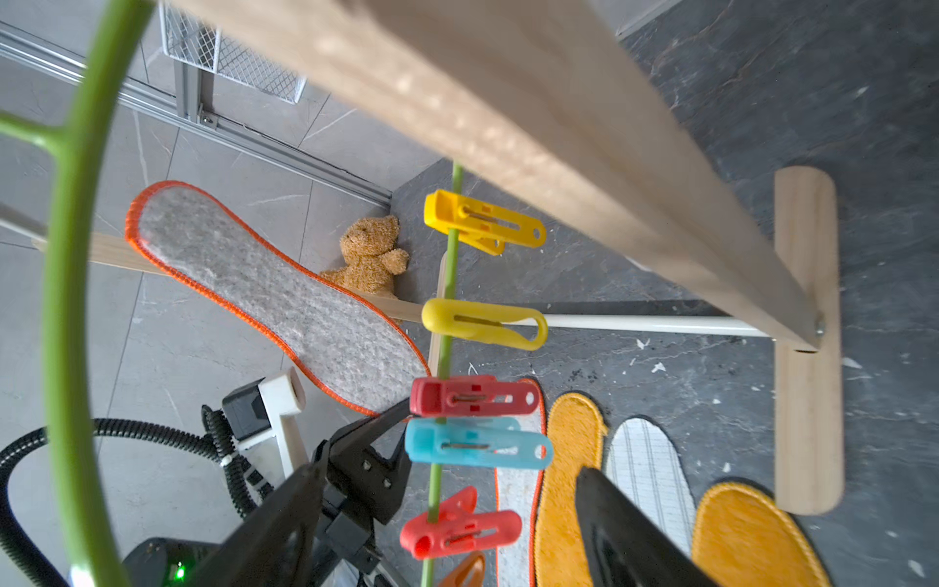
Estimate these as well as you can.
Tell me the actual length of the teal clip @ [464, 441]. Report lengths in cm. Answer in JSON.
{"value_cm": 5.9}
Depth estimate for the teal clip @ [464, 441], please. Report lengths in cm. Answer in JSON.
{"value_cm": 12.8}
